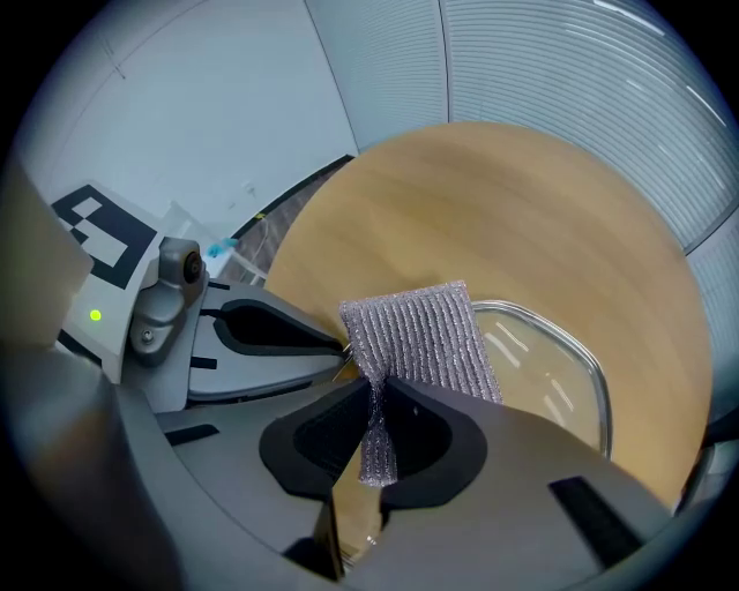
**Question:** camera to point (363, 399) distance pls
[centimeters] Format: JSON
**Answer:** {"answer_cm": 9.5}

**Question:** Which one is more distant from the lens: point (485, 416) or point (277, 210)? Format: JSON
**Answer:** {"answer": "point (277, 210)"}

**Question:** how far apart point (485, 416) and point (277, 210)
[centimeters] Format: JSON
**Answer:** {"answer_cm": 212.2}

**Question:** Could you estimate how far point (524, 388) is from the camera in centimeters? Format: JSON
**Answer:** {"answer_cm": 11.2}

